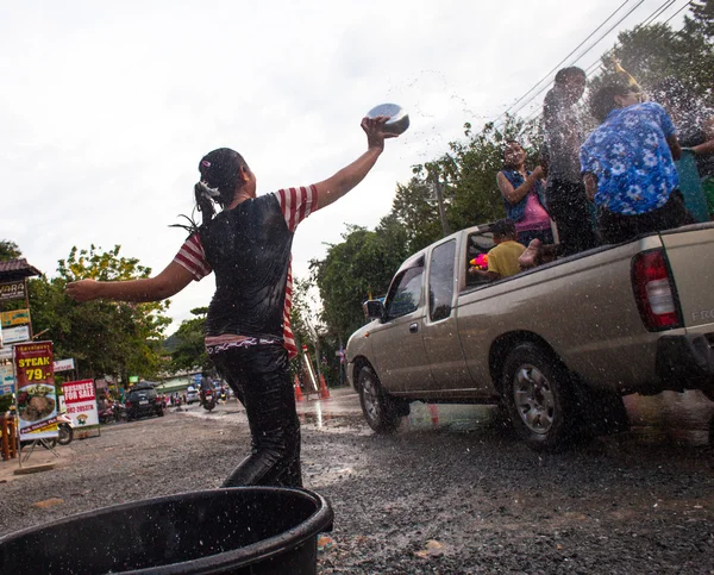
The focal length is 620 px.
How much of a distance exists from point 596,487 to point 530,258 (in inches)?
80.9

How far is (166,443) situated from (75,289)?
9.37m

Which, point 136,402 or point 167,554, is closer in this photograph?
point 167,554

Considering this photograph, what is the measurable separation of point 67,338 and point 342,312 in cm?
1444

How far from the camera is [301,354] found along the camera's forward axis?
1200 inches

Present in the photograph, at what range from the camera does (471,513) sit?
3.30 metres

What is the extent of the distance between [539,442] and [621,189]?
6.23 feet

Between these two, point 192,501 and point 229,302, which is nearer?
point 192,501

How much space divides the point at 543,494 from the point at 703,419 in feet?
7.71

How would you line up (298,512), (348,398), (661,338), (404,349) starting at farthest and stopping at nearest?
(348,398) → (404,349) → (661,338) → (298,512)

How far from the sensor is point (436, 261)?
6.17 meters

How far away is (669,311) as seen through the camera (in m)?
3.49

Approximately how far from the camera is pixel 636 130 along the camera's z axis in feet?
13.0

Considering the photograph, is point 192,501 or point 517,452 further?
point 517,452

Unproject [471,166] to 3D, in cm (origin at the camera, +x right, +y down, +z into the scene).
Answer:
(340, -360, 1827)

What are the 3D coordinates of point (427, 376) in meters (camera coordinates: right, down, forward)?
(0.69, 0.88, 6.05)

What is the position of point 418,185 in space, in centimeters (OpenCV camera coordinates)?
(376, -629, 3784)

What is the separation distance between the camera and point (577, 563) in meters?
2.41

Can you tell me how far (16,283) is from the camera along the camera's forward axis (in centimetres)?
2025

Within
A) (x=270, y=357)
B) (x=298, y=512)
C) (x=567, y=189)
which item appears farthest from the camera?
(x=567, y=189)

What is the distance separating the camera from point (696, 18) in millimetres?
43875

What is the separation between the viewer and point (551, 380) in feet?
14.2

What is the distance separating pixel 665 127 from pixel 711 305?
134cm
